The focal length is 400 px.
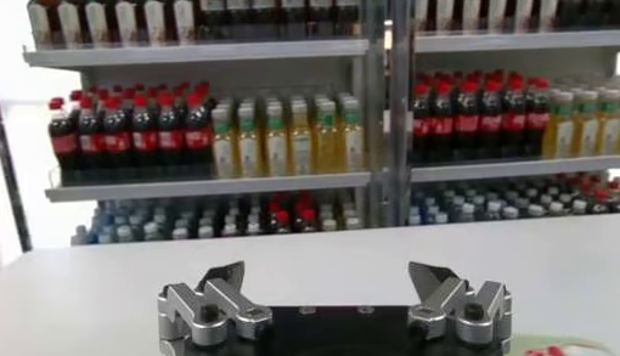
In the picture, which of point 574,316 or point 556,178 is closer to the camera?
point 574,316

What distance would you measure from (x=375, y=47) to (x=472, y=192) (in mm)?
597

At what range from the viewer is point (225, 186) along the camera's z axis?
1.099 meters

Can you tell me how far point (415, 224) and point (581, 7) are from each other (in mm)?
768

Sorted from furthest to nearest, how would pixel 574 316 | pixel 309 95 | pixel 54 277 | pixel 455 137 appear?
pixel 309 95, pixel 455 137, pixel 54 277, pixel 574 316

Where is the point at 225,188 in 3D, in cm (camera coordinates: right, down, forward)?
(-23.2, 3.0, 110.1)

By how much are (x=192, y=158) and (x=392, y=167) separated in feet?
1.776

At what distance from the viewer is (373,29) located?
102.0 cm

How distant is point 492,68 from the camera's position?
1436 millimetres

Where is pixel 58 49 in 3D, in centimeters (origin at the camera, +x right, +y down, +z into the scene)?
(-66.2, -34.0, 103.5)

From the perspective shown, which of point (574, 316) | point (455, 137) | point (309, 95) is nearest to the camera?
point (574, 316)

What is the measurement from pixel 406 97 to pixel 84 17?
855 mm

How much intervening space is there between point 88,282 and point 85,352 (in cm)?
13.3

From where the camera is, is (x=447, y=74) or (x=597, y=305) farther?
(x=447, y=74)

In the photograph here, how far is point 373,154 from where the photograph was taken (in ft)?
3.614

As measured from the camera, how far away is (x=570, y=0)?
3.629ft

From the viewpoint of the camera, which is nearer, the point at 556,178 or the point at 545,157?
the point at 545,157

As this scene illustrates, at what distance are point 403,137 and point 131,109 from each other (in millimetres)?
723

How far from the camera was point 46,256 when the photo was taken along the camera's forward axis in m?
0.544

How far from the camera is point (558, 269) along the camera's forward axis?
488 mm

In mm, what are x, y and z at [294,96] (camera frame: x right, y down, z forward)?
(-46, -250, 1228)

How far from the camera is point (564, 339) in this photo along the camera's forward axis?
374 mm

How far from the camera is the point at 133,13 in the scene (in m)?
1.010
